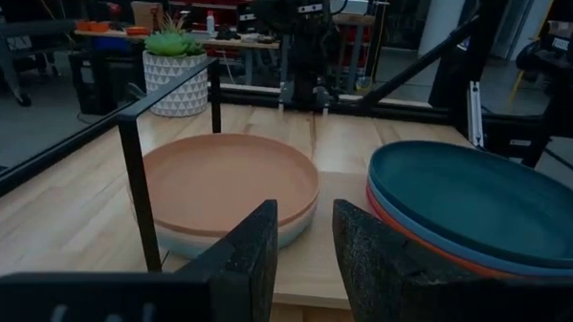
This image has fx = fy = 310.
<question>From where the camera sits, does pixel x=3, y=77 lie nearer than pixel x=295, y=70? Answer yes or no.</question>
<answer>no</answer>
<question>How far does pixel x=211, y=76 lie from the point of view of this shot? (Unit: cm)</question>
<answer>35.3 cm</answer>
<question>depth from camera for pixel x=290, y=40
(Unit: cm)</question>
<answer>67.7 cm</answer>
